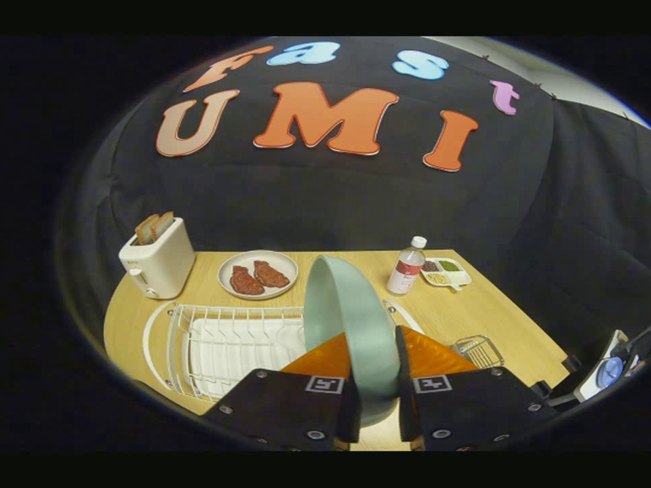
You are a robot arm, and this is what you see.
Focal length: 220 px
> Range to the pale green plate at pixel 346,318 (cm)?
about 9.6 centimeters
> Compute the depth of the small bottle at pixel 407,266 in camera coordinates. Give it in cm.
about 44.6 centimeters
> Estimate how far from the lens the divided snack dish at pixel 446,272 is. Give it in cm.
about 58.5 centimeters
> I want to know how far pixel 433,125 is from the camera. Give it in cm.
about 51.3 centimeters
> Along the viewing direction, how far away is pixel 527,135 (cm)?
about 49.4 centimeters
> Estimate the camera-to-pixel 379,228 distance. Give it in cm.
about 69.9 centimeters
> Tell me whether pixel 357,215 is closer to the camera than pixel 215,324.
no
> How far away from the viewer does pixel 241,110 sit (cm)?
about 46.1 centimeters
